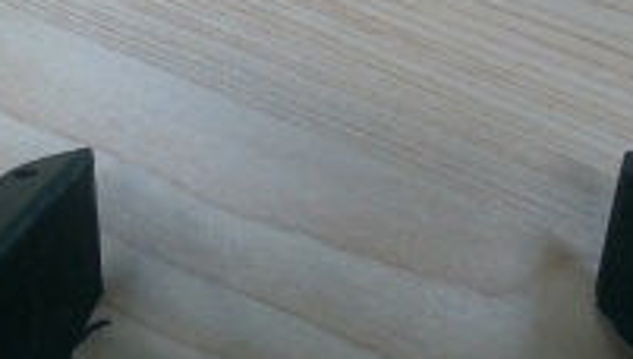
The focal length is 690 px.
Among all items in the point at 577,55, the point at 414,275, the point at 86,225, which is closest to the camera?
the point at 86,225

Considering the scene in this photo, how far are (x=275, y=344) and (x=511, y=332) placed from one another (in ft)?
0.115

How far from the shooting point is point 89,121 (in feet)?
0.381

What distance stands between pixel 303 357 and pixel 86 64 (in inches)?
2.56

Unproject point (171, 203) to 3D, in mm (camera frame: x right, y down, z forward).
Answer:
(-24, 4, 110)

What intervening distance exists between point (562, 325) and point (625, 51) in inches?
2.15

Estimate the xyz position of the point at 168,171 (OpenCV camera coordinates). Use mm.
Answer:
(-25, -1, 113)

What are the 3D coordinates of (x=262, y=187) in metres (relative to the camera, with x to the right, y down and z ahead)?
(-0.009, 0.001, 0.112)

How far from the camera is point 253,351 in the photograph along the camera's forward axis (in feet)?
0.328

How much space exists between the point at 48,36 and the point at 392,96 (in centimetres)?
6.4

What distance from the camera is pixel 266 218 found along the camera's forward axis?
0.109m

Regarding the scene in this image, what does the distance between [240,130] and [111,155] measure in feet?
0.072

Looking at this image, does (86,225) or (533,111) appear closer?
(86,225)

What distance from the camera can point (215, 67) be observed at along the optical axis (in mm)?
122

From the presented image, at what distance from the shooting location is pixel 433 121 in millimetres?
119

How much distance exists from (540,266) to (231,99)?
58 millimetres

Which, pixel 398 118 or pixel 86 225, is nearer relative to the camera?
pixel 86 225

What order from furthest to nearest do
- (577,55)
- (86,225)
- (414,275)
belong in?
(577,55)
(414,275)
(86,225)

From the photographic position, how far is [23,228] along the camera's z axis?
69 millimetres

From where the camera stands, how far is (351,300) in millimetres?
104

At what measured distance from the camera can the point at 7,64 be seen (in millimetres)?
121

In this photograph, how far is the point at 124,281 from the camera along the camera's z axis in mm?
104
